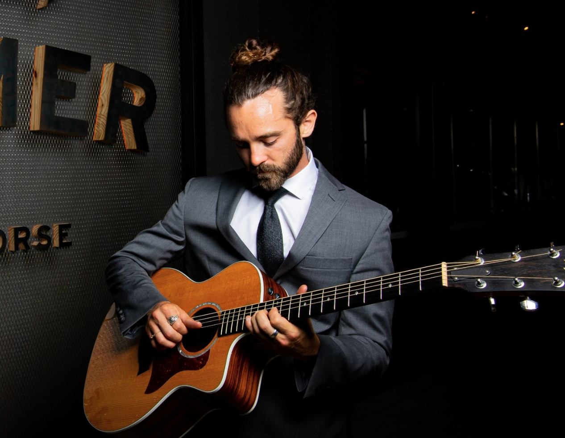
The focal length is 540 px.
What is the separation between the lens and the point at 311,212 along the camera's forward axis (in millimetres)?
1563

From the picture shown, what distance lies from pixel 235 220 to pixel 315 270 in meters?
0.35

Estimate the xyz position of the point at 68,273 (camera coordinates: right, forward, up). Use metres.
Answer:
(-0.95, 2.39, -0.24)

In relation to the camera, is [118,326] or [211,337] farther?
[118,326]

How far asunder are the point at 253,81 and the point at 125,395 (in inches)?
38.9

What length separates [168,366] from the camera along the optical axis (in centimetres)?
151

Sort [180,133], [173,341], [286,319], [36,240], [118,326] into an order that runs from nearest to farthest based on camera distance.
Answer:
1. [286,319]
2. [173,341]
3. [118,326]
4. [36,240]
5. [180,133]

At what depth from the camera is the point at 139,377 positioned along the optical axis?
1570 millimetres

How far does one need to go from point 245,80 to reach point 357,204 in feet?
1.62

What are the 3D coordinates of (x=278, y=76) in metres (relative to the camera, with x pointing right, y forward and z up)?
(-0.01, 1.63, 0.43)

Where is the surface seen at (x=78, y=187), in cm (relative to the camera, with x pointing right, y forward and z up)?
(-91, 242, 14)

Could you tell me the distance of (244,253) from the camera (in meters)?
1.59

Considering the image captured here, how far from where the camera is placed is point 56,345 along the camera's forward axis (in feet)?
7.77

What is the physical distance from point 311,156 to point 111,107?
3.78 ft

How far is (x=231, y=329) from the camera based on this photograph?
1398 millimetres

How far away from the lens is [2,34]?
2.15 metres

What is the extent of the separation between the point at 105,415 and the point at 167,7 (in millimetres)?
1994

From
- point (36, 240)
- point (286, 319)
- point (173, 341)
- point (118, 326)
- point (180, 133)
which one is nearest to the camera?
point (286, 319)

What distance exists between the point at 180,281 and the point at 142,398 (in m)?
0.38

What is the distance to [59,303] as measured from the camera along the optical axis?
2.37 meters

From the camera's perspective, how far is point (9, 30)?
85.5 inches

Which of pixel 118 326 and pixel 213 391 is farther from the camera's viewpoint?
pixel 118 326

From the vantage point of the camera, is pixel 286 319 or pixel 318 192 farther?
pixel 318 192
